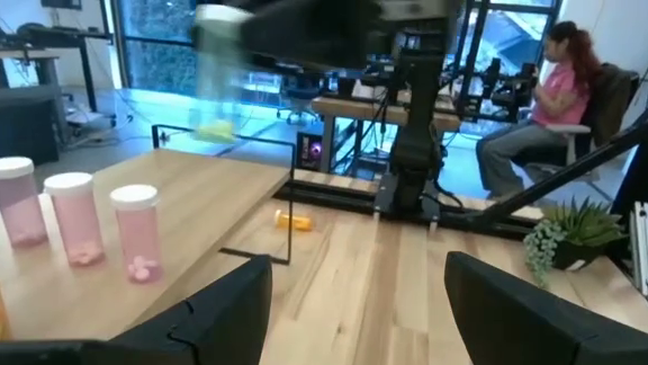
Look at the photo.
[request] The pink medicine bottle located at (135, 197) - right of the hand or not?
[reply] no
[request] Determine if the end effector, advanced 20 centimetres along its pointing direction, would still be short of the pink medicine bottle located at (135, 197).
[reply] no
